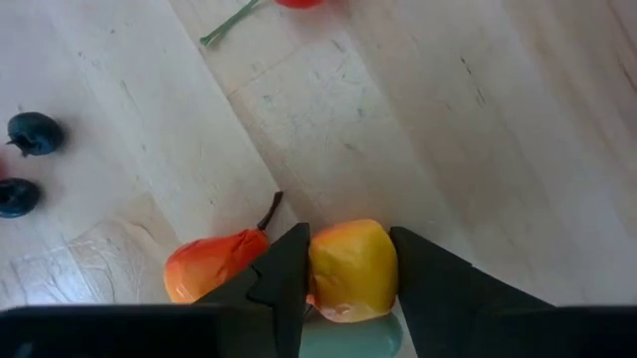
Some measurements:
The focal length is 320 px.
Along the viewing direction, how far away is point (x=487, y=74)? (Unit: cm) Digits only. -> 9.9
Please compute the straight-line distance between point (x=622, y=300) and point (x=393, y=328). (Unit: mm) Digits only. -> 73
